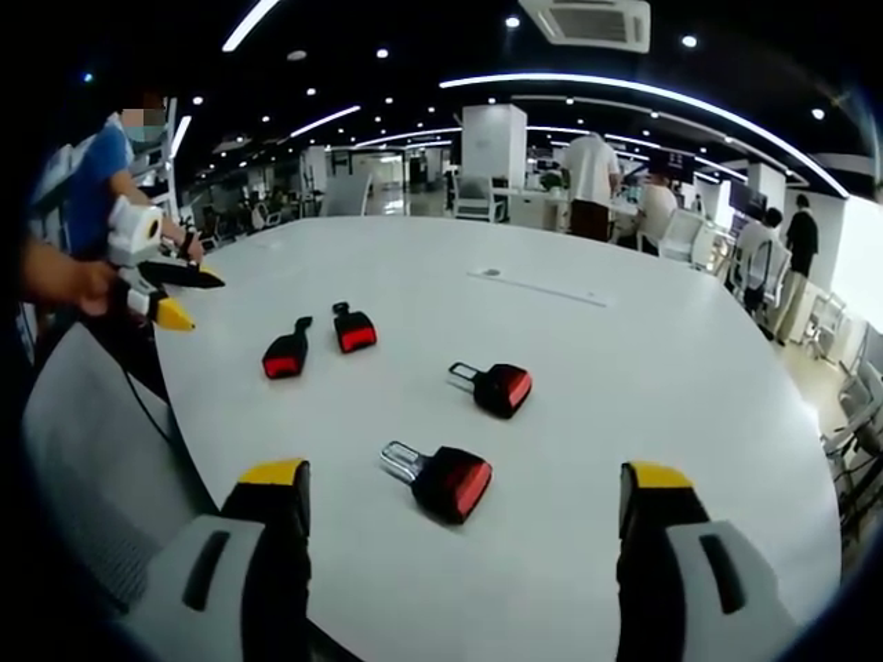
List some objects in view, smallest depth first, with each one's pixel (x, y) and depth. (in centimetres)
- black red seat belt buckle: [450, 483]; 18.4 cm
- black red seat belt buckle: [501, 390]; 26.7 cm
- black red seat belt buckle: [286, 357]; 30.6 cm
- black red seat belt buckle: [355, 331]; 35.7 cm
- white office chair: [344, 196]; 156.3 cm
- white office chair: [685, 226]; 173.1 cm
- white office chair: [473, 195]; 307.5 cm
- white office chair: [260, 214]; 446.8 cm
- white pillar: [494, 137]; 451.9 cm
- white pillar: [313, 160]; 522.9 cm
- white pillar: [433, 155]; 569.9 cm

